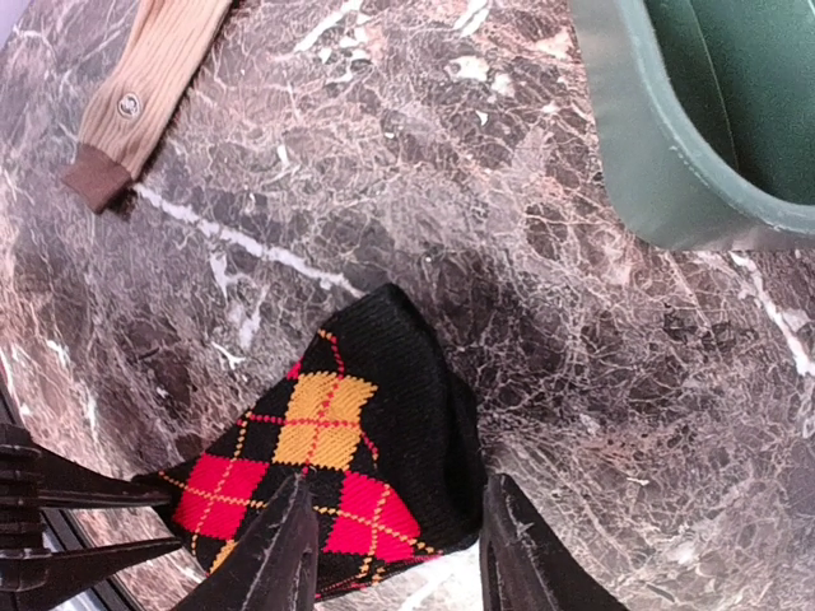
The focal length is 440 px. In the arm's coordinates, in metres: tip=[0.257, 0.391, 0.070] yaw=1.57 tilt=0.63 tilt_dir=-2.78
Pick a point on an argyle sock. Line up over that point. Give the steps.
Argyle sock: at (372, 416)
Where the gripper would land: (426, 486)
Gap right in the image ~ -0.019 m
Gap up in the image ~ 0.022 m
Image right, in the arm's axes = (cos(yaw), sin(yaw)) = (cos(1.57), sin(1.57)) = (0.001, 1.000)
Image up, in the arm's axes = (-sin(yaw), cos(yaw)) = (-1.000, 0.001)
Move = gap right * image right + gap up * image up = -0.019 * (0.001, 1.000) + 0.022 * (-1.000, 0.001) = (-0.022, -0.019) m
Goal = tip + move = (0.257, 0.391) + (-0.022, -0.019) = (0.235, 0.372) m
Length of the move = sqrt((-0.022)**2 + (-0.019)**2) = 0.029 m
Lined up already (within 0.02 m)? 0.029 >= 0.02, so no
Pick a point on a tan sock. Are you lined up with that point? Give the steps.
Tan sock: at (129, 113)
Where the gripper would land: (426, 486)
Gap right in the image ~ -0.161 m
Gap up in the image ~ 0.170 m
Image right, in the arm's axes = (cos(yaw), sin(yaw)) = (cos(1.57), sin(1.57)) = (0.001, 1.000)
Image up, in the arm's axes = (-sin(yaw), cos(yaw)) = (-1.000, 0.001)
Move = gap right * image right + gap up * image up = -0.161 * (0.001, 1.000) + 0.170 * (-1.000, 0.001) = (-0.170, -0.161) m
Goal = tip + move = (0.257, 0.391) + (-0.170, -0.161) = (0.087, 0.230) m
Length of the move = sqrt((-0.170)**2 + (-0.161)**2) = 0.234 m
Lined up (within 0.02 m)? 0.234 >= 0.02, so no
